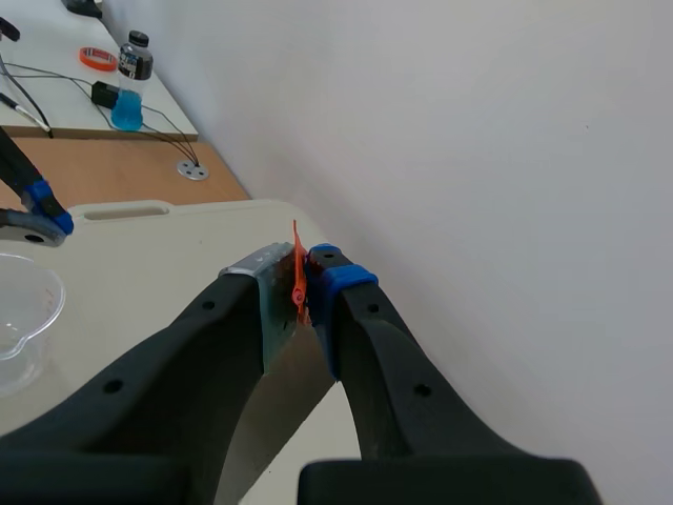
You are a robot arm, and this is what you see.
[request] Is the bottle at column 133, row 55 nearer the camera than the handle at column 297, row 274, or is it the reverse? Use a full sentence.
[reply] Comparing how far the bottle at column 133, row 55 and the handle at column 297, row 274 are from the camera, the nearer is the handle.
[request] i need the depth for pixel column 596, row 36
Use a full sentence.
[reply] Seen from the camera, pixel column 596, row 36 lies at a depth of 48 cm.
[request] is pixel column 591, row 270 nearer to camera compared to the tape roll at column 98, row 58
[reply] yes
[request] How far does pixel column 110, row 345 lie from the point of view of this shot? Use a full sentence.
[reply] The camera sees pixel column 110, row 345 at a depth of 39 cm.
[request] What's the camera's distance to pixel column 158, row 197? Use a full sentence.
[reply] From where the picture was taken, pixel column 158, row 197 is about 87 cm away.
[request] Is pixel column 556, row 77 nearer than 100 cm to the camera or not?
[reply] yes
